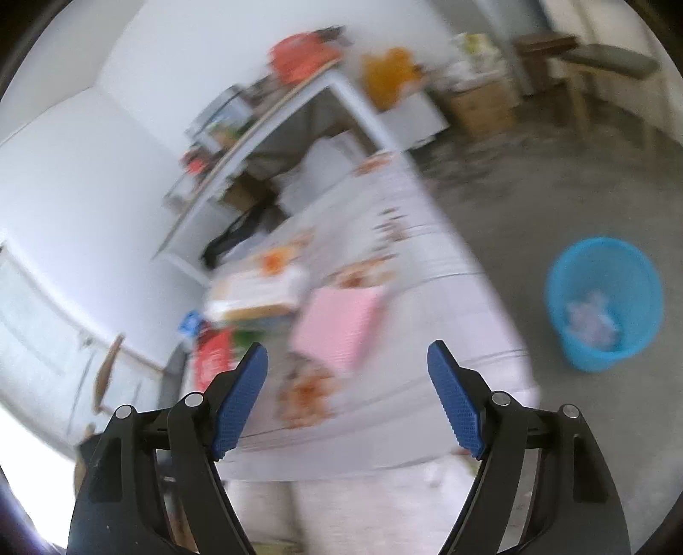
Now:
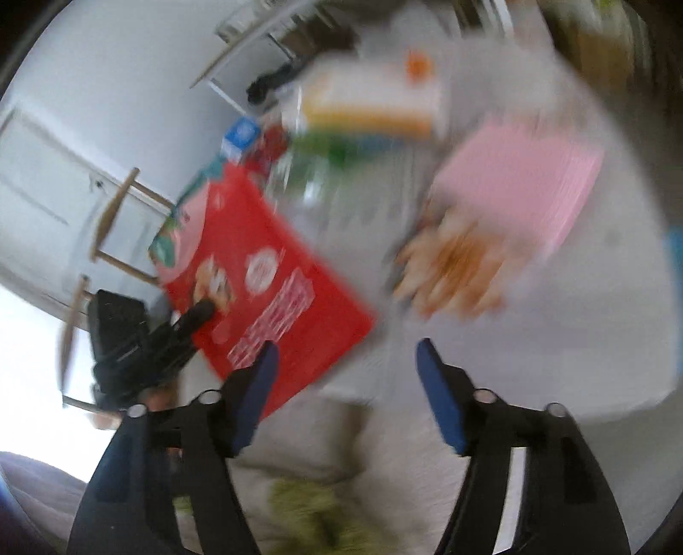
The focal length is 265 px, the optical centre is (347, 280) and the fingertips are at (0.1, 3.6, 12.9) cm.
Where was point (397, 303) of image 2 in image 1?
[282, 423]
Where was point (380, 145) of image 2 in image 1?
[268, 323]
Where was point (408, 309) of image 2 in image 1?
[287, 425]
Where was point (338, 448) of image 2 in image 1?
[288, 522]
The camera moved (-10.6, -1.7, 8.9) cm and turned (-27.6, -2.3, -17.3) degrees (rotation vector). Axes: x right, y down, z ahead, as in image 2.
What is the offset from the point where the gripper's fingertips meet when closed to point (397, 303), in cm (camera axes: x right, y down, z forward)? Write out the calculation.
Match in image 1: (282, 423)
Lens distortion: too large to triangulate
Depth ≈ 16.7 cm
Right of the camera = (x - centre x) · depth / focal length = (397 - 347) · 16.7 / 265 = 3.2 cm
Down from the camera = (y - centre y) · depth / focal length = (303 - 280) · 16.7 / 265 = 1.4 cm
From the fingertips = (right, down, depth) - fingertips = (3.2, 1.4, 16.7) - (0.1, 3.6, 12.9) = (3.1, -2.2, 3.8) cm
If I closed now, would that point be between the fingertips? no
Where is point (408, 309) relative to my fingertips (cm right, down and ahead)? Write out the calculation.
Match in image 1: (287, 425)
Lens distortion: too large to triangulate
Depth ≈ 16.1 cm
Right of the camera = (x - centre x) · depth / focal length = (408 - 347) · 16.1 / 265 = 3.7 cm
Down from the camera = (y - centre y) · depth / focal length = (309 - 280) · 16.1 / 265 = 1.8 cm
From the fingertips = (right, down, depth) - fingertips = (3.7, 1.8, 16.1) - (0.1, 3.6, 12.9) = (3.6, -1.8, 3.2) cm
If I closed now, would that point be between the fingertips? no
